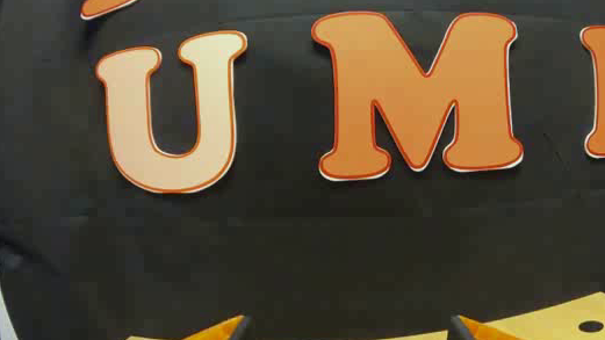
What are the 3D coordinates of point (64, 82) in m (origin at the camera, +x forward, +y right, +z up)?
(0.729, -0.583, 0.226)

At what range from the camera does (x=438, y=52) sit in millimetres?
656

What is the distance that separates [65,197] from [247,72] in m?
0.56

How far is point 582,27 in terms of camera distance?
0.63m

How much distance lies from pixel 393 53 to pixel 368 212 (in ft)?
1.18

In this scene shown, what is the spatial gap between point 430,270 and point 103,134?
782 mm

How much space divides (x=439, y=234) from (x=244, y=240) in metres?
0.40

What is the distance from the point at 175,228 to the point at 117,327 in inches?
15.01

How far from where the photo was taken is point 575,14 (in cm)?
63.0

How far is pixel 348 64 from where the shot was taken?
671 millimetres

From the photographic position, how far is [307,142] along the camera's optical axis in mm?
705

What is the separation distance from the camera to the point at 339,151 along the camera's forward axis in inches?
26.92

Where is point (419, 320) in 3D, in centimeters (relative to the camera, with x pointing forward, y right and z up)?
(72.3, 25.0, -38.5)

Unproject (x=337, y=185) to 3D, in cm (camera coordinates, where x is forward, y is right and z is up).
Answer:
(71.2, 6.7, -3.4)

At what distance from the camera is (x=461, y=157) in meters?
0.66

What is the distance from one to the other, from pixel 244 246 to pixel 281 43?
18.48 inches

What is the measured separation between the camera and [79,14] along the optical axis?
2.338ft

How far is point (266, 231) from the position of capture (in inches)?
28.66
